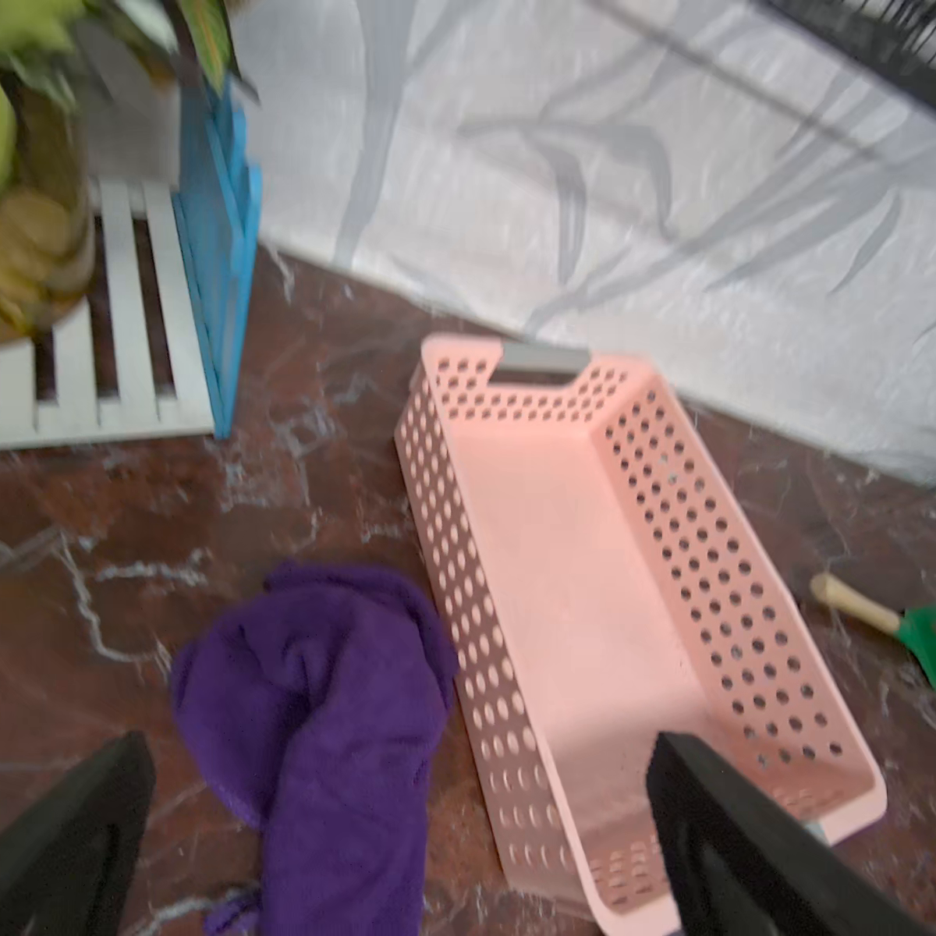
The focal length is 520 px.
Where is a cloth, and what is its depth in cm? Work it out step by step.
Pixel: (314, 684)
Opposite edges: (187, 744), (430, 757)
Span in pixels = √((430 − 187)² + (757 − 744)²) = 243 px
Physical span ≈ 11.6 cm
Distance = focal length × physical span ÷ span in pixels = 520 × 11.6 ÷ 243 = 24.8 cm
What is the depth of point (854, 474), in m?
0.602
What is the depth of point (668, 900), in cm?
21.5
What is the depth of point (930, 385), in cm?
57.8
